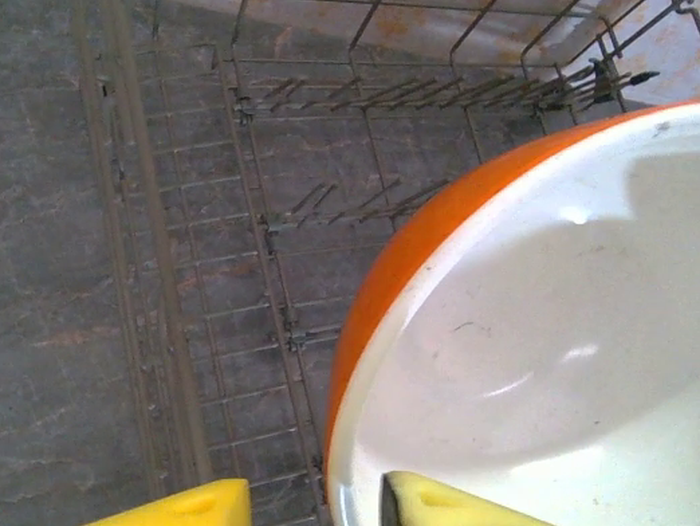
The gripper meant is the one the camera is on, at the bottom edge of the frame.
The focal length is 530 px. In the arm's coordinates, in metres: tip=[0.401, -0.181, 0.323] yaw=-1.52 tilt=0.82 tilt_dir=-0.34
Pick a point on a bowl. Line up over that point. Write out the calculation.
Bowl: pixel (555, 333)
Spot straight below the gripper: (157, 475)
Error right in the image ≈ 0.075 m
Error up in the image ≈ 0.039 m
Image right, in the arm's axes = (cos(yaw), sin(yaw)) = (cos(-1.52), sin(-1.52)) = (0.051, -0.999)
Image up, in the arm's axes = (-sin(yaw), cos(yaw)) = (0.999, 0.051)
Move = error right × image right + error up × image up = 0.075 × (0.051, -0.999) + 0.039 × (0.999, 0.051) = (0.043, -0.073) m
Target = tip + move = (0.401, -0.181) + (0.043, -0.073) = (0.444, -0.254) m
Length of the move = √(0.043² + (-0.073)²) = 0.085 m
Lined up already (within 0.02 m)? 0.085 ≥ 0.02, so no
